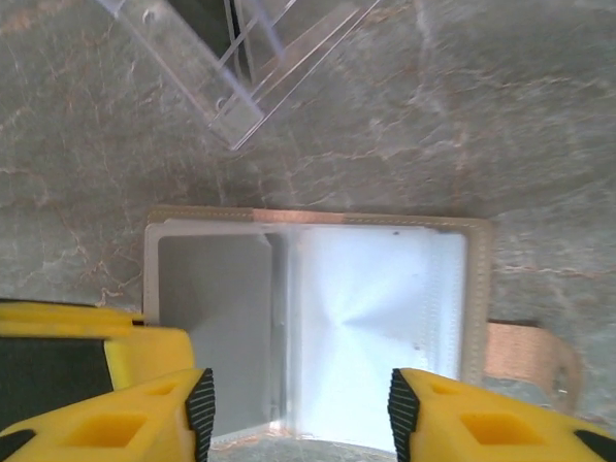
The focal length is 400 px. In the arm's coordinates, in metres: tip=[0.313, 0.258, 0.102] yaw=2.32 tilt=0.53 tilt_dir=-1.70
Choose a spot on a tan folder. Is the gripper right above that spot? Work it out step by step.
Tan folder: pixel (379, 301)
Going straight down, the gripper lands at: (368, 309)
Error right in the image ≈ 0.004 m
Error up in the image ≈ 0.004 m
Image right, in the arm's axes = (cos(yaw), sin(yaw)) = (cos(2.32), sin(2.32)) = (-0.681, 0.732)
Image up, in the arm's axes = (-sin(yaw), cos(yaw)) = (-0.732, -0.681)
Move = error right * image right + error up * image up = 0.004 * (-0.681, 0.732) + 0.004 * (-0.732, -0.681) = (-0.006, 0.000) m
Target = tip + move = (0.313, 0.258) + (-0.006, 0.000) = (0.307, 0.258) m
Distance to move = sqrt((-0.006)^2 + 0.000^2) = 0.006 m
Lined up (within 0.02 m)? 0.006 < 0.02, so yes
